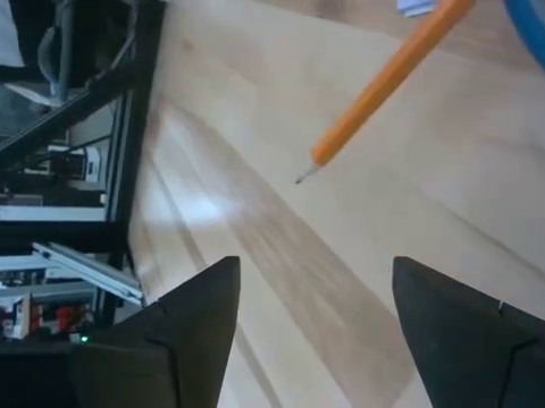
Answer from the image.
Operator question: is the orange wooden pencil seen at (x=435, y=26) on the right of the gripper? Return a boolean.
True
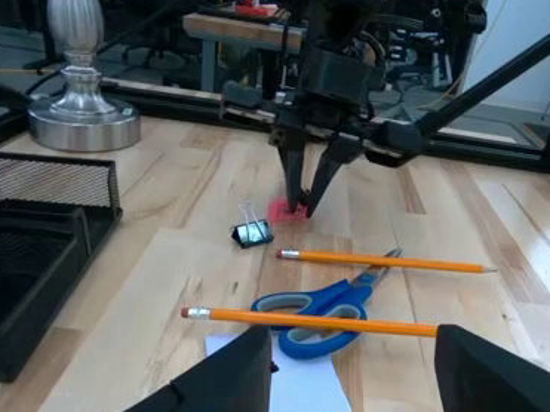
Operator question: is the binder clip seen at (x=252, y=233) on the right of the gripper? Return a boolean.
False
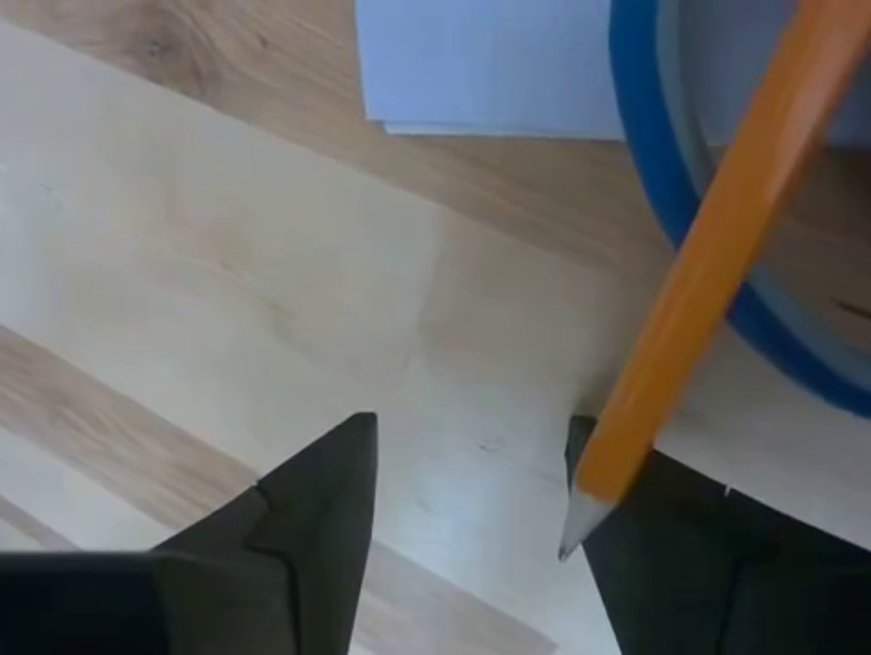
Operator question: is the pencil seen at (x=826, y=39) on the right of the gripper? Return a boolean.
True
